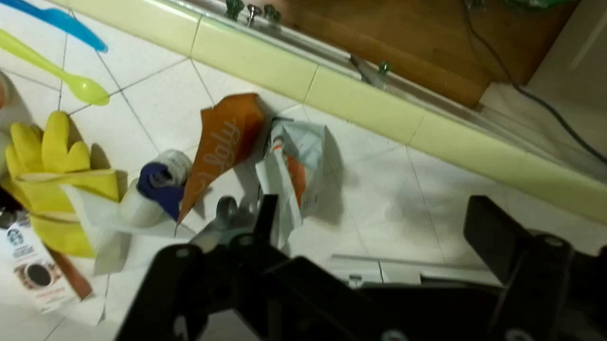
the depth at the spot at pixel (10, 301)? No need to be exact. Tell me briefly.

The depth is 24 inches.

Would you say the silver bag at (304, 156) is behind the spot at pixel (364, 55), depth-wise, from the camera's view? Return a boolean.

false

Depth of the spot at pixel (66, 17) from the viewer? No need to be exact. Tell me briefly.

Maybe 17 inches.

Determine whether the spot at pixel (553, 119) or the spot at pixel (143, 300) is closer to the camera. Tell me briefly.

That's the spot at pixel (143, 300).

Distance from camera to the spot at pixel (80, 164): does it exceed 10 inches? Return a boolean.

true

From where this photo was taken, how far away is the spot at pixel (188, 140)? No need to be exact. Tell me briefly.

Looks like 19 inches.

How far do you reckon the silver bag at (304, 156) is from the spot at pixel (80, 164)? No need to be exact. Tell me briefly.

Just about 12 inches.

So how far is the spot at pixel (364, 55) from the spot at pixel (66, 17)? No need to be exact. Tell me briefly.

I get 41 inches.

